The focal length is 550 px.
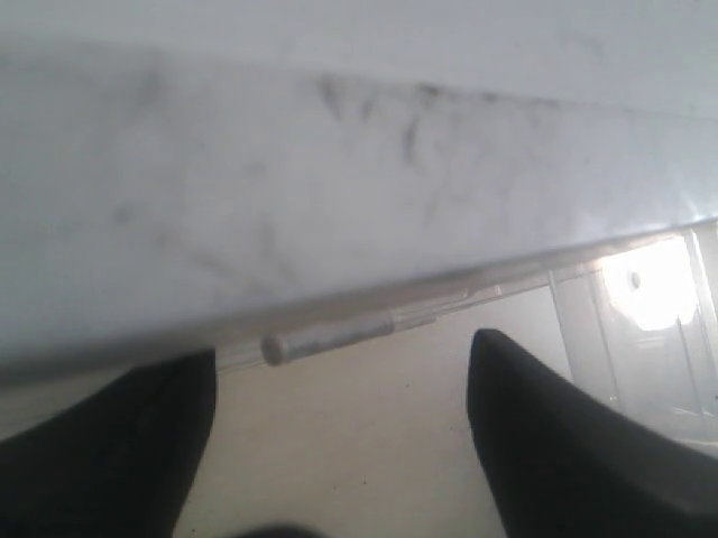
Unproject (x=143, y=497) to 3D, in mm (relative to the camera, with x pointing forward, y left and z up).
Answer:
(81, 31, -37)

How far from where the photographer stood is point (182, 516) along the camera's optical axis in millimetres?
252

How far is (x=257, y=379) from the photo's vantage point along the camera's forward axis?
0.29 metres

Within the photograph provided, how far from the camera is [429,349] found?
1.217 feet

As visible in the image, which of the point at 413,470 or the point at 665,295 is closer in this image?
the point at 413,470

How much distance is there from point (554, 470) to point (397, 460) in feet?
0.87

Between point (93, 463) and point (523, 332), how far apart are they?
1.331ft

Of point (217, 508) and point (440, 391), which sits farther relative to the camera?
point (440, 391)

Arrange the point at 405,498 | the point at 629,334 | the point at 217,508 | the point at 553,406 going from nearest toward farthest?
the point at 553,406, the point at 217,508, the point at 405,498, the point at 629,334

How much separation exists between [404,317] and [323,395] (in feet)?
0.27

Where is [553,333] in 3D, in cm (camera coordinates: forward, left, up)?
(45.7, -16.2, -7.4)

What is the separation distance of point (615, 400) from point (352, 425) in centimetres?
27.5

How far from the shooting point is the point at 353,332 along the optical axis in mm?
338

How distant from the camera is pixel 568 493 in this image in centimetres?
7.6

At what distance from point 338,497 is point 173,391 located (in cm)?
23.5

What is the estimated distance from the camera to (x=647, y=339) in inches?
21.37

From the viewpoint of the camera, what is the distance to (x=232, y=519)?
0.26 metres

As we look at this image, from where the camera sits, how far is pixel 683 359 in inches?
22.45

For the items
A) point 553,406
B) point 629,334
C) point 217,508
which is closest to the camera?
point 553,406

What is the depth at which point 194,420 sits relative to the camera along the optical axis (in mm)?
104

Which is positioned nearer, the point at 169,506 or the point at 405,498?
the point at 169,506

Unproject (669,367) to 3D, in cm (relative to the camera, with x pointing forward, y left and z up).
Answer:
(54.8, -30.7, -12.1)

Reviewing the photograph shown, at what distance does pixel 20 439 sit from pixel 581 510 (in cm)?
7.3
